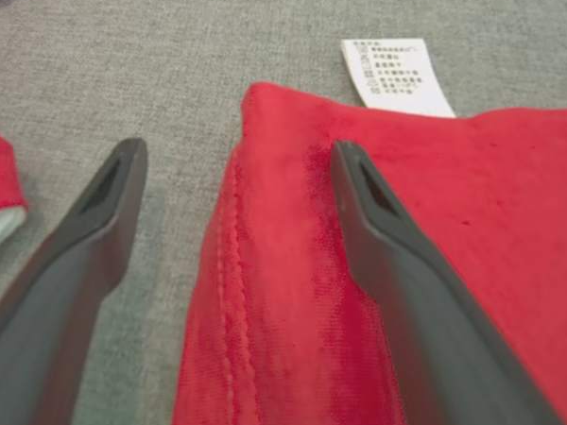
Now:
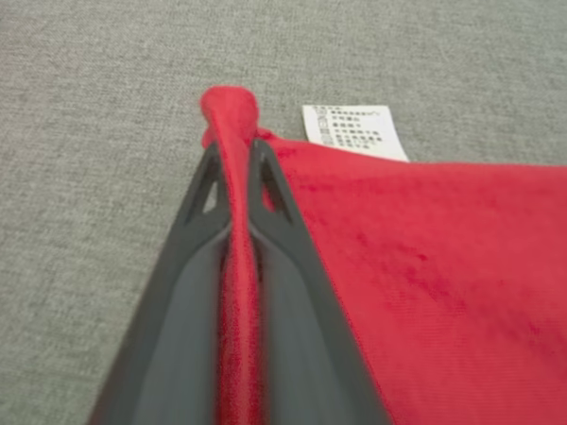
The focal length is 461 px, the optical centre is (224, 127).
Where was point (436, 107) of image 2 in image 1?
[453, 26]
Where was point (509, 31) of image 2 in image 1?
out of view
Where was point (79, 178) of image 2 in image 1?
[126, 87]
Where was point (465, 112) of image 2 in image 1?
[481, 31]
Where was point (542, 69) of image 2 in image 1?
out of view
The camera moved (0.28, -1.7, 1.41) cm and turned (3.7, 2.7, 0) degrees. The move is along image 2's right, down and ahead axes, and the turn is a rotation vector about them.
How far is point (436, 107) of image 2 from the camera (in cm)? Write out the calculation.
Same point in image 1: (453, 26)
Lens distortion: small
With the camera's turn undone = (453, 26) rotated by (-3.7, -2.7, 0) degrees = (424, 59)
Shift in y = 59 - 107 = -48 px
Pixels from centre = 59 - 127 = -68 px
Depth = (focal length × move down - pixels from centre × move ahead) / shift = (461 × (-1.7) - (-68) × 1.41) / (-48) = (-783.7 - (-95.88)) / (-48) = -687.82 / (-48) = 14.3 cm
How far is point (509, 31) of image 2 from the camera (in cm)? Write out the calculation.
Same point in image 1: out of view, so can't triangulate
Estimated depth ≈ 17.1 cm
